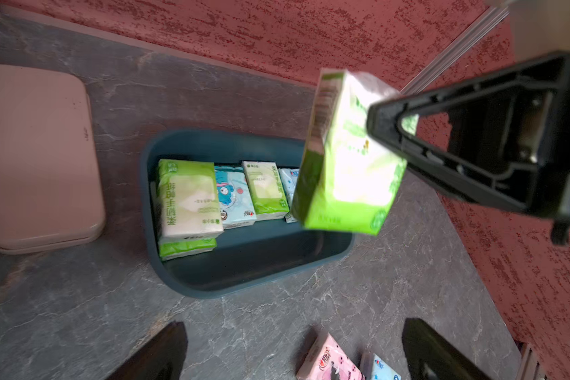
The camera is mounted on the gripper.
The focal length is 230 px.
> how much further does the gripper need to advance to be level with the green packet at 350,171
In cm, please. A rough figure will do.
About 5cm.
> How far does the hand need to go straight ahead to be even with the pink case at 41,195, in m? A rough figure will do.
About 0.10m.
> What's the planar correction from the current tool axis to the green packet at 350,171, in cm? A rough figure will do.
Right by 3cm, then up by 5cm.
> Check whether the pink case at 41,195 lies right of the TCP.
No.
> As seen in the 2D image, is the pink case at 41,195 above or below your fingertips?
Above.
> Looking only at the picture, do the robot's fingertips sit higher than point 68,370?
Yes.
